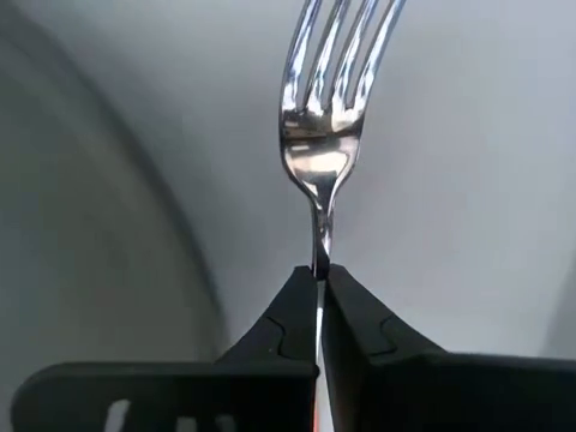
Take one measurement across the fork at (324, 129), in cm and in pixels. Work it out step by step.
Real span ≈ 2.1 cm
Endpoints: (280, 117), (359, 139)
Span in pixels = √((359 − 280)² + (139 − 117)²) = 82 px
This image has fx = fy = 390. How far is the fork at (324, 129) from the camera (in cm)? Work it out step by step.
Depth = focal length × real span ÷ span in pixels = 390 × 2.1 ÷ 82 = 10.0 cm
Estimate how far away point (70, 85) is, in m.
0.107
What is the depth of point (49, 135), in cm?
11.3
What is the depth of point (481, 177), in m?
0.111
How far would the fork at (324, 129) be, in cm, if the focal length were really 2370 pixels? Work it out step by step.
Depth = focal length × real span ÷ span in pixels = 2370 × 2.1 ÷ 82 = 60.7 cm
